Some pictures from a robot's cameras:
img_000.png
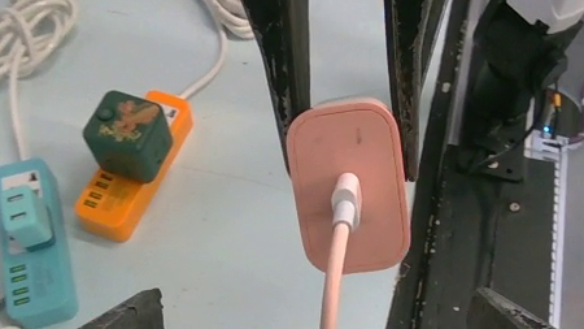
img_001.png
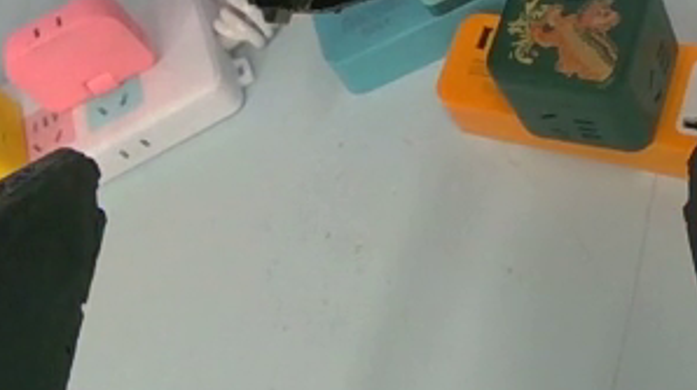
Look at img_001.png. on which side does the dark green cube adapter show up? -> Right.
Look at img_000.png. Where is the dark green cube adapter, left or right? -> Left.
